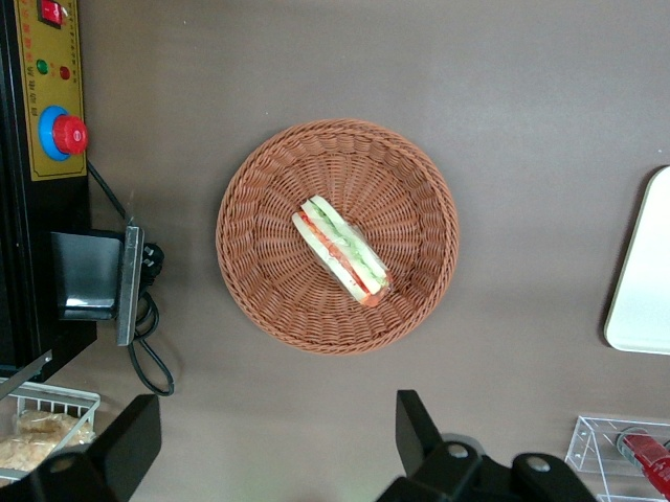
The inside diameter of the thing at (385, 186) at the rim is 27.6 centimeters.
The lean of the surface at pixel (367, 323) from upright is 40 degrees.
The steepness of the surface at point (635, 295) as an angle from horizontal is 1 degree.
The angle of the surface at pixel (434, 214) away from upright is 28 degrees.
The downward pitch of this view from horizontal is 76 degrees.
